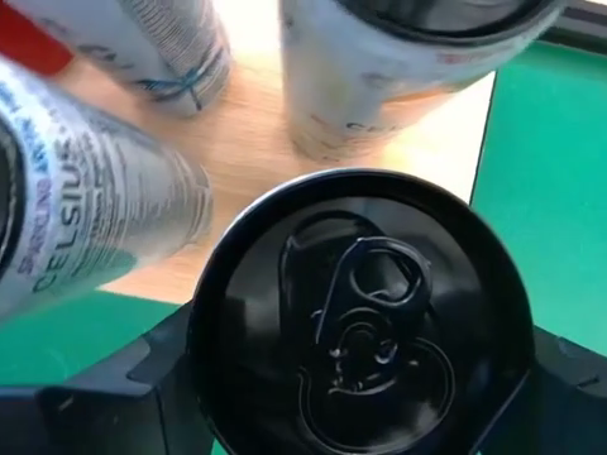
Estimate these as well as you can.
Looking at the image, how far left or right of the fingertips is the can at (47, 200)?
Left: 2.1 inches
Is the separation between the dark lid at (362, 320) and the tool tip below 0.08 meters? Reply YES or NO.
YES
